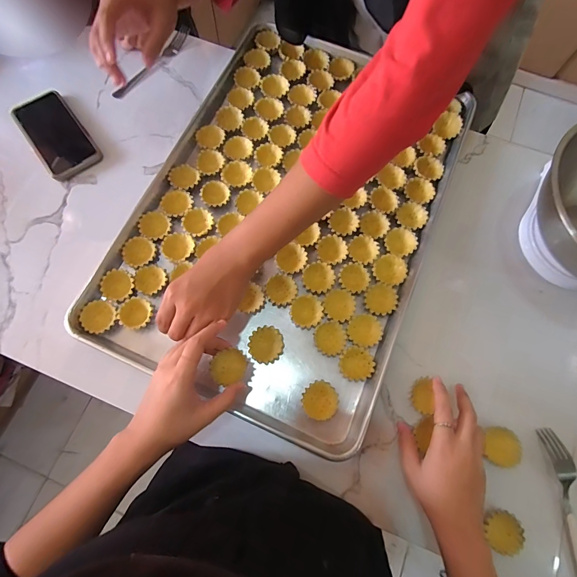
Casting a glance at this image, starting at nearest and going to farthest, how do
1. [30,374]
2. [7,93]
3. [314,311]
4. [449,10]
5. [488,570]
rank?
[449,10] → [488,570] → [314,311] → [7,93] → [30,374]

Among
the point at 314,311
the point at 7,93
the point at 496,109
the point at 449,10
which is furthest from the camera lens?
the point at 496,109

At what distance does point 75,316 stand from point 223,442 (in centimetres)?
25.0

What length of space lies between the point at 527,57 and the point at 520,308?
5.166 ft

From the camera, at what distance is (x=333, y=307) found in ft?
1.473

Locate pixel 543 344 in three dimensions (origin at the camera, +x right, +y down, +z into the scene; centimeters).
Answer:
(35.2, 7.7, 45.0)

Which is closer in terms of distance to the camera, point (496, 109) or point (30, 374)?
point (496, 109)

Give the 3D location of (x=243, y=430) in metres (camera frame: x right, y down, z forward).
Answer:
(-0.056, 0.179, 0.412)

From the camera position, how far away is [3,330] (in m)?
0.436

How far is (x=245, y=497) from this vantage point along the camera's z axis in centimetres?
28.1

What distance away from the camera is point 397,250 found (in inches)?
18.61

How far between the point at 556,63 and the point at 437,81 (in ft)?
5.603

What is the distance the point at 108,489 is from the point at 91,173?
17.28 inches

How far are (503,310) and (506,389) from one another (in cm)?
11.0

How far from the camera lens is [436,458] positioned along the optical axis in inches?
13.53

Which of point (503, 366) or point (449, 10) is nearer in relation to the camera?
point (449, 10)

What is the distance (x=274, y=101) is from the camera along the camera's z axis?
0.530m

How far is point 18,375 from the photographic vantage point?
1.106 meters

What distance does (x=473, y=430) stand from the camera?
35.9cm

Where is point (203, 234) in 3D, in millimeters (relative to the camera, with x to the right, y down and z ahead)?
(-120, -76, 462)

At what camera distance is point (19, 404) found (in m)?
1.130

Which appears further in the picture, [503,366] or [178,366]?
[503,366]

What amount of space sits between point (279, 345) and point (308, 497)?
17.2cm
